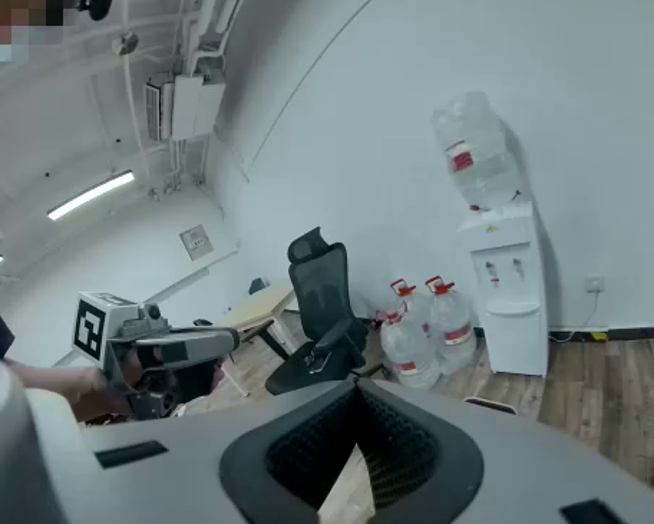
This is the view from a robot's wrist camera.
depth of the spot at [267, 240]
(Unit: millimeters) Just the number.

2910

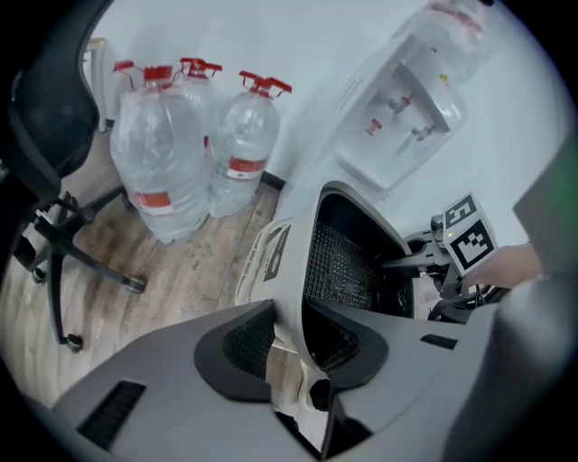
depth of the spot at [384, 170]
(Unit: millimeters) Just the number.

374

